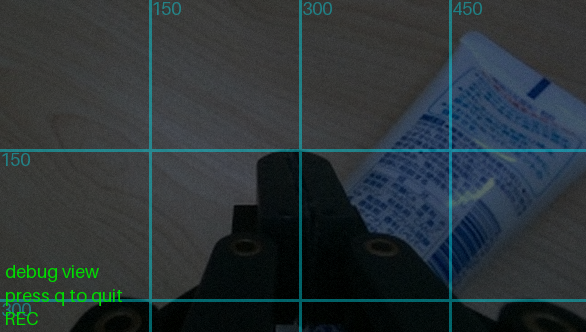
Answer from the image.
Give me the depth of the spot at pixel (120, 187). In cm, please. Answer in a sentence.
The camera is 14.7cm from the spot at pixel (120, 187).

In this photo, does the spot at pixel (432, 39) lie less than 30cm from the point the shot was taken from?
Yep

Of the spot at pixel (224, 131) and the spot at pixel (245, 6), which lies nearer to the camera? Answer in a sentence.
The closer one is the spot at pixel (224, 131).

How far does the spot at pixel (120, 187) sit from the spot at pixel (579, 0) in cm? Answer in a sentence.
They're about 20.1cm apart.

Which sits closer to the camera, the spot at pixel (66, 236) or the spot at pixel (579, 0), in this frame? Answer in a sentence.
The spot at pixel (66, 236) is nearer the lens.

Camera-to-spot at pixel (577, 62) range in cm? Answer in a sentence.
The depth is 16.0cm.

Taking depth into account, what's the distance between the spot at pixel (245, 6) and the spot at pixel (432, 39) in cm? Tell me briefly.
Around 8.3cm.

